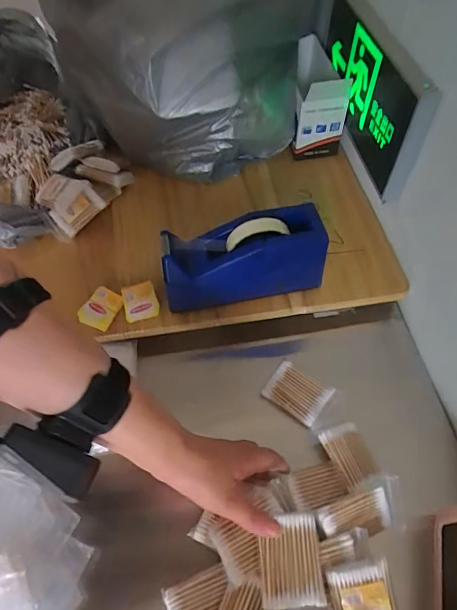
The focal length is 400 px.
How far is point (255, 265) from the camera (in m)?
0.463
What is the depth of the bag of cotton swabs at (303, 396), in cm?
49.4
